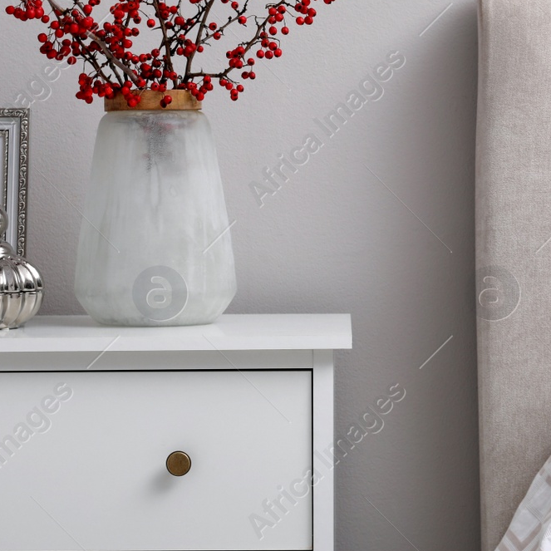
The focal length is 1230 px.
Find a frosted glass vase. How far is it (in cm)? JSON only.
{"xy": [155, 218], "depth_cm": 146.7}
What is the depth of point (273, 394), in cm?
138.5
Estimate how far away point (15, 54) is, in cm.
169.2
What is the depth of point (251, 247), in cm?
168.8
